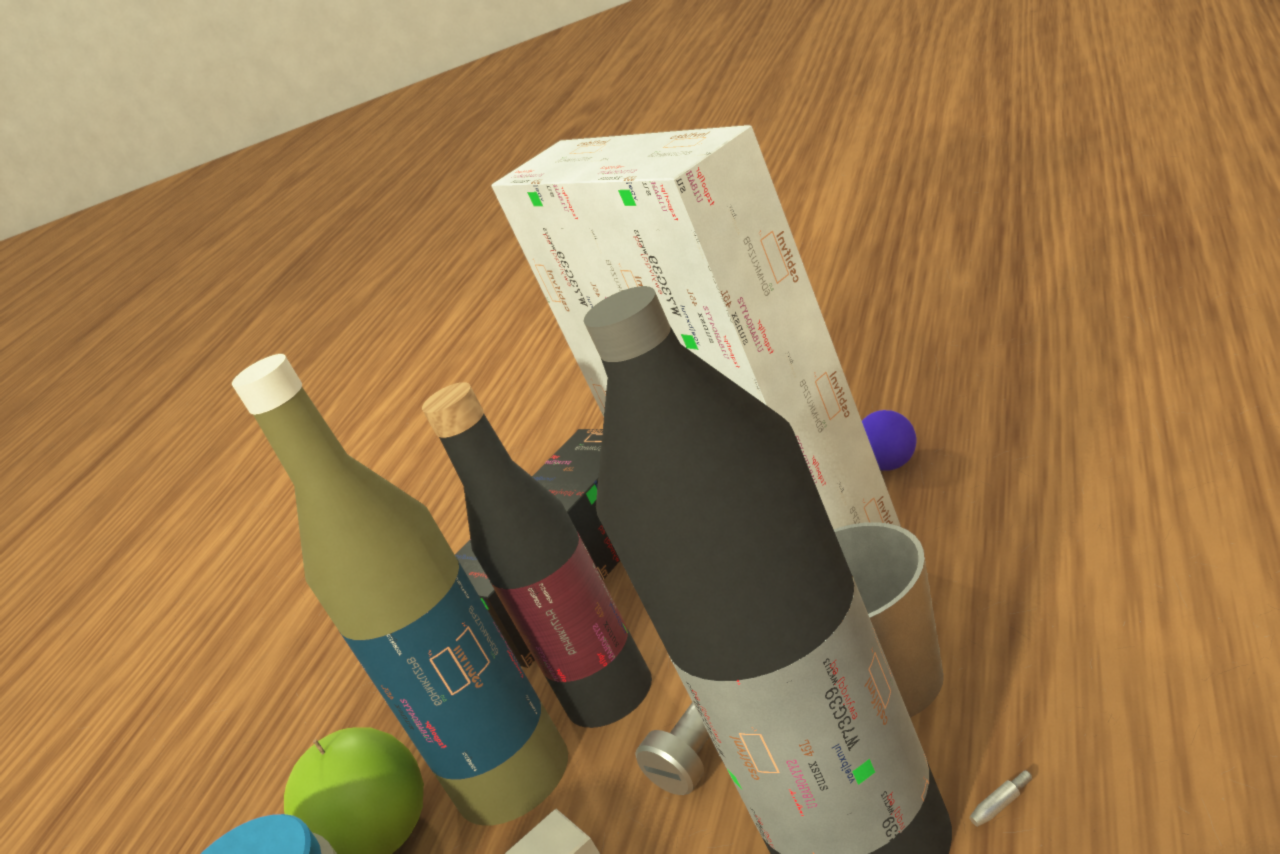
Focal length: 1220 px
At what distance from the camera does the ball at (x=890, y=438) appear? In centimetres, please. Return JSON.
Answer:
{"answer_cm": 84.6}
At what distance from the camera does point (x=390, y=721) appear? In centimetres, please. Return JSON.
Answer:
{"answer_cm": 85.7}
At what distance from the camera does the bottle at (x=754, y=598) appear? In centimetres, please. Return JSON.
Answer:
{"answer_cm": 48.3}
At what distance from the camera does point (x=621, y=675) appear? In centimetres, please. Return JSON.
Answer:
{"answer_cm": 75.2}
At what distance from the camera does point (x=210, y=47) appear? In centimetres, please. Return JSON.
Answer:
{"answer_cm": 350.0}
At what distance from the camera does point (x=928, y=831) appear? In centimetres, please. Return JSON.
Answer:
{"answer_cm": 56.6}
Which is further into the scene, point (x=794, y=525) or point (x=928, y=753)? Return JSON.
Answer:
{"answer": "point (x=928, y=753)"}
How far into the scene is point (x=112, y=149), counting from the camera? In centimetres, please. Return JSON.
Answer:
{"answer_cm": 379.0}
